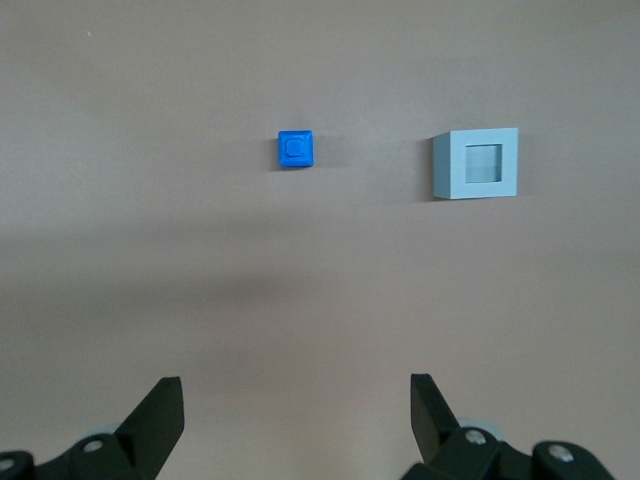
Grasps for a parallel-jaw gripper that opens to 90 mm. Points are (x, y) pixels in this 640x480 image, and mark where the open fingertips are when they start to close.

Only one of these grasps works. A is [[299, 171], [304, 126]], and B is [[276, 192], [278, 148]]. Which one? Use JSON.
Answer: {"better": "A", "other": "finger_hits_object"}

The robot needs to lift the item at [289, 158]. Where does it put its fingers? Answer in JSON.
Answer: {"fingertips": [[271, 150], [319, 147]]}

